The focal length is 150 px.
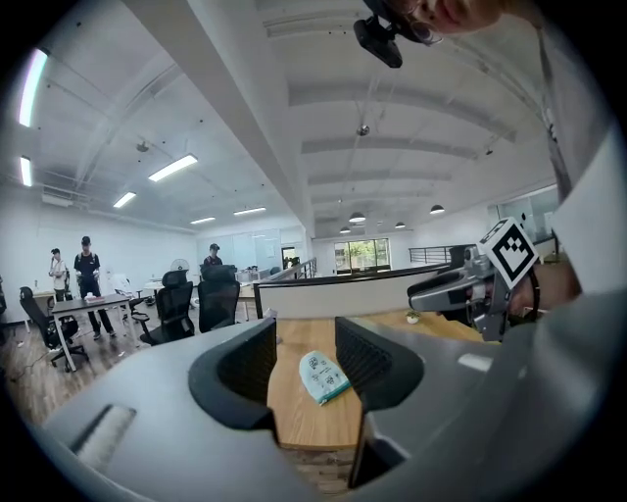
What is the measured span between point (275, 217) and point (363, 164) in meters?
3.702

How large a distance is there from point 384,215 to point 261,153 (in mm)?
6490

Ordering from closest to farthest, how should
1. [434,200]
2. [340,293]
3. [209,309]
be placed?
[340,293] < [209,309] < [434,200]

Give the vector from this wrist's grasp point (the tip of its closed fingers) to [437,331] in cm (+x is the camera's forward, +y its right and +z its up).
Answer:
(43.2, 63.5, -36.3)

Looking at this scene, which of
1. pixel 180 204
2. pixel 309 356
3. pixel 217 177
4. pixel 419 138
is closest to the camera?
pixel 309 356

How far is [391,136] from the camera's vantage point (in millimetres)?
2743

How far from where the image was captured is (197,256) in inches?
215.53

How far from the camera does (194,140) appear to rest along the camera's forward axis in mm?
2133

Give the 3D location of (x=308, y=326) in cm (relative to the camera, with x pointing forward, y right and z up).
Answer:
(86.0, -0.5, -49.0)

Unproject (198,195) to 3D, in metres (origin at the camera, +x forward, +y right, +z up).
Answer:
(4.284, -3.845, 1.854)

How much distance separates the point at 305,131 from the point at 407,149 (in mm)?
2559

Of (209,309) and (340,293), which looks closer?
(340,293)

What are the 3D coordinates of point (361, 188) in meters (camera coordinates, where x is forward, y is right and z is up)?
(5.119, 1.983, 2.245)

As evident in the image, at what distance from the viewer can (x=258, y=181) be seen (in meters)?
4.331

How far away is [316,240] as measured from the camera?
6.702m

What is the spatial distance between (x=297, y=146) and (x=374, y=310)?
3.621 metres

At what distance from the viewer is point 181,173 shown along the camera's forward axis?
2936 millimetres

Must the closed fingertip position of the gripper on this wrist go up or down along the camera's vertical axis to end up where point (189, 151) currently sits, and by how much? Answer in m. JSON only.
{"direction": "up", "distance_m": 2.197}

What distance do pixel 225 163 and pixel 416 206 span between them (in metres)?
7.692

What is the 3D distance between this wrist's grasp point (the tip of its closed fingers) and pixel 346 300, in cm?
94.9

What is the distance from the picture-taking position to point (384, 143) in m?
2.937

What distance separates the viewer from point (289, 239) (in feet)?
19.098

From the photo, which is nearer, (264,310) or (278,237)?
(264,310)

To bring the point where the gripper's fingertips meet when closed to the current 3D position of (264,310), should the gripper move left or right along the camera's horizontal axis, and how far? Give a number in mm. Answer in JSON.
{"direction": "left", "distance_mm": 345}

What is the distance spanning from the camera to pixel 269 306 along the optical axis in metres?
1.033

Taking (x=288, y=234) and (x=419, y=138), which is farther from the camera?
(x=288, y=234)

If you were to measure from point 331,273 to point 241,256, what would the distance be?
3879 mm
